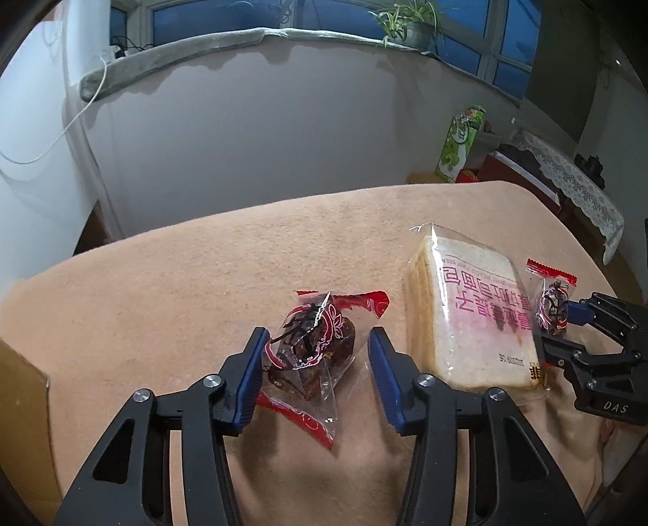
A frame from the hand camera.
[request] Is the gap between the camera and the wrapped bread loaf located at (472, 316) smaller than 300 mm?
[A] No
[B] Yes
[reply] B
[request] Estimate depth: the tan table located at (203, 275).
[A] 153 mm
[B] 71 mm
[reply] A
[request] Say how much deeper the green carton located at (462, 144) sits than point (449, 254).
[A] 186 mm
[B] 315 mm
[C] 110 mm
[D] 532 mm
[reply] D
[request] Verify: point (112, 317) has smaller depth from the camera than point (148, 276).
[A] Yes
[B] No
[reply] A
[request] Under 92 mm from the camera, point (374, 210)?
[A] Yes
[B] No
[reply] B
